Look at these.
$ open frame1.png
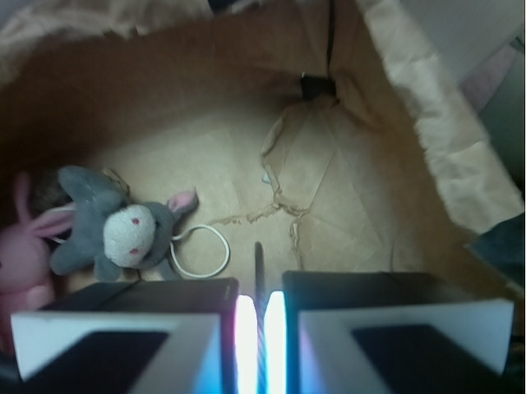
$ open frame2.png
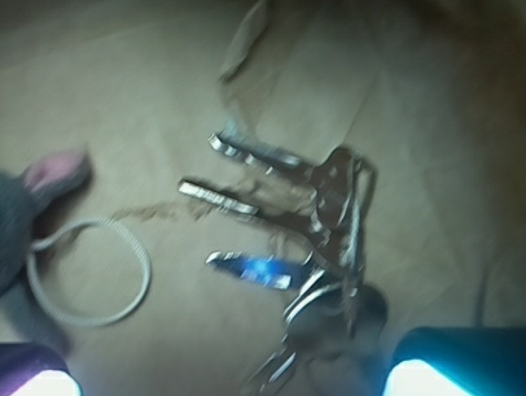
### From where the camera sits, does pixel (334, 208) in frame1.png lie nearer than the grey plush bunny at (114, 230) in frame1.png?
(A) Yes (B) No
B

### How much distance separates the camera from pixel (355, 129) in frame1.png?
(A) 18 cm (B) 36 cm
A

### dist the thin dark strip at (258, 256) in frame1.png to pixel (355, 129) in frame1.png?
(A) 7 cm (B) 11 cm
B

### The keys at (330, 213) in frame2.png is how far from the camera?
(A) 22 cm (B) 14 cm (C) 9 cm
B

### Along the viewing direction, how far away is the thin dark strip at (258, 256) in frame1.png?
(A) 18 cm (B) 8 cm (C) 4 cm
A

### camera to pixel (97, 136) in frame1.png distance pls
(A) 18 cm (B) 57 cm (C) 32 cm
A

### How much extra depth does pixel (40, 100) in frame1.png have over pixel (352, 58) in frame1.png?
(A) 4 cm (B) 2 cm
B

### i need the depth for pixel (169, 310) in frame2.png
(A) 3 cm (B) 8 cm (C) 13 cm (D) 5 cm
C

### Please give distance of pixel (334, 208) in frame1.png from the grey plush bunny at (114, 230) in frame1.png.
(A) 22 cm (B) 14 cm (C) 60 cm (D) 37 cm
B

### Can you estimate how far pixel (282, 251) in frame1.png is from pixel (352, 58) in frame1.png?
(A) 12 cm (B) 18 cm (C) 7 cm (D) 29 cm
A

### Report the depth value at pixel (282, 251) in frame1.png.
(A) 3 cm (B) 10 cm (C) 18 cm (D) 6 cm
C

